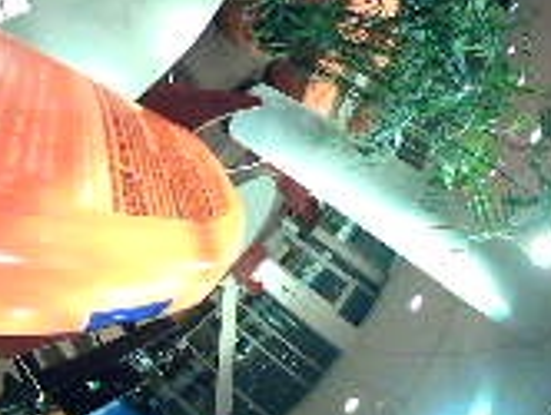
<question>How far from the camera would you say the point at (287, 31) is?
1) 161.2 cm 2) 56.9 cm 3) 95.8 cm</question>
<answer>3</answer>
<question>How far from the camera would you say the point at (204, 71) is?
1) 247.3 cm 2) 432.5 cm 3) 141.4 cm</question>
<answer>3</answer>
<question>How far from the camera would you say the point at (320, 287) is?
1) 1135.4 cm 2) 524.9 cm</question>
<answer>2</answer>
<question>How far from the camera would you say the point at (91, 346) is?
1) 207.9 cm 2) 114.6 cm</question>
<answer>2</answer>
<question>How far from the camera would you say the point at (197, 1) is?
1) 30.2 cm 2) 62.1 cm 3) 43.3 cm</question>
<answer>1</answer>
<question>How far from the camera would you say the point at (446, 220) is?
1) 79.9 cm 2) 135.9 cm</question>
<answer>2</answer>
